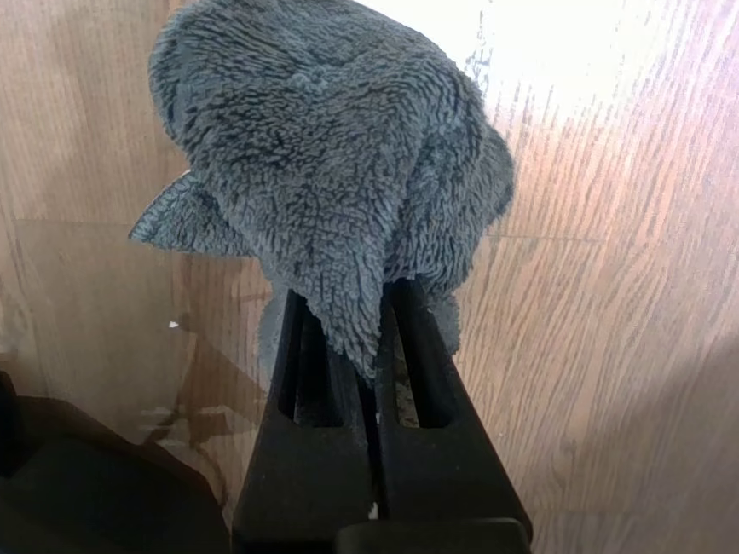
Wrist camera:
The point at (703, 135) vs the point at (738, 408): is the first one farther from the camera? No.
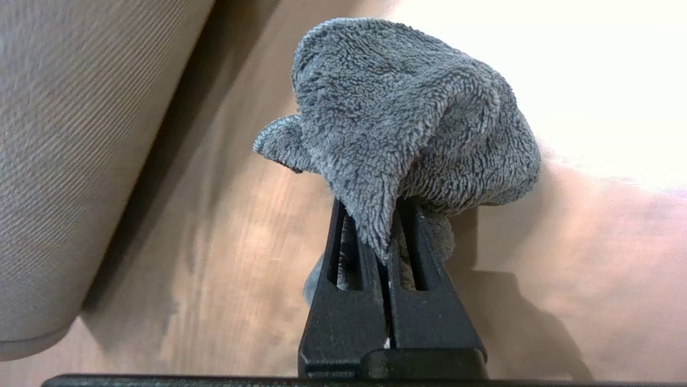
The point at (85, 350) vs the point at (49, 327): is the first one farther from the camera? Yes.
